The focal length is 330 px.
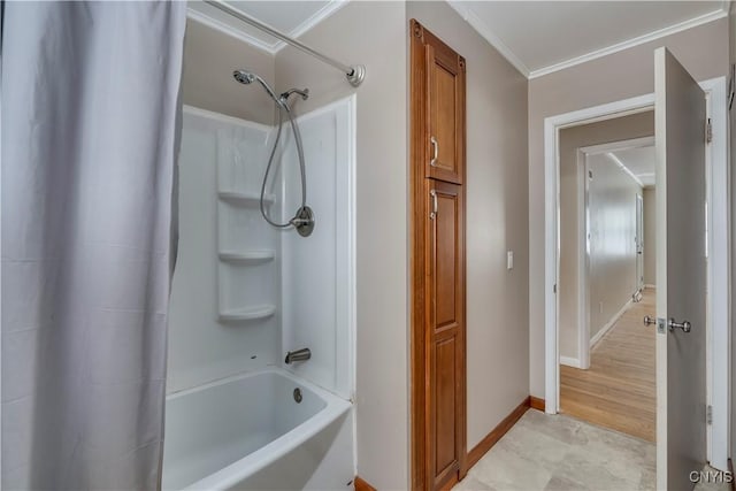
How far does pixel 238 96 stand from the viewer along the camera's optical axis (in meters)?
2.00

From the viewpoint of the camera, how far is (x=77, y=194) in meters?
0.72

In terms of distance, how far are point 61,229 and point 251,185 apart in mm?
1391

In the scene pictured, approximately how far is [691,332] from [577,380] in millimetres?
1677

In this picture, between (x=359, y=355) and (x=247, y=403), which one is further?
(x=247, y=403)

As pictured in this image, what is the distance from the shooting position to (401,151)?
1461 mm

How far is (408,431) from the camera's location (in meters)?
1.46

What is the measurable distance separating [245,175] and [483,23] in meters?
1.64

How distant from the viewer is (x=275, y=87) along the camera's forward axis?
2158 mm

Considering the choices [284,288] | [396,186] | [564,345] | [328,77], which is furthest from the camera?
[564,345]

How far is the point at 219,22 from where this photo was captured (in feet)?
6.16

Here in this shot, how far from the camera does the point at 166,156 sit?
0.82 m

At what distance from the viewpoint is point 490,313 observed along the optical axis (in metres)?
2.03

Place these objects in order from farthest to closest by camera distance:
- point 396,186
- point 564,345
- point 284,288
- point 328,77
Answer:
point 564,345, point 284,288, point 328,77, point 396,186

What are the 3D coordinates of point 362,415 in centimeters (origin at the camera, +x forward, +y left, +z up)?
(164, 3, -83)

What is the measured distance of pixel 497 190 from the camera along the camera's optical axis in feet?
6.89

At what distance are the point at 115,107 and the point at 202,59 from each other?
136 cm

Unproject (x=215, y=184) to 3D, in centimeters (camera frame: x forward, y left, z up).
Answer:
(191, 87, 35)

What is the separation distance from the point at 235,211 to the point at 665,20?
268 cm

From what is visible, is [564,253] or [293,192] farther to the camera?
[564,253]

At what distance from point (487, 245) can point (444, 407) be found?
3.06ft

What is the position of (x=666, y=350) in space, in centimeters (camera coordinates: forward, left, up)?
(127, -114, -40)
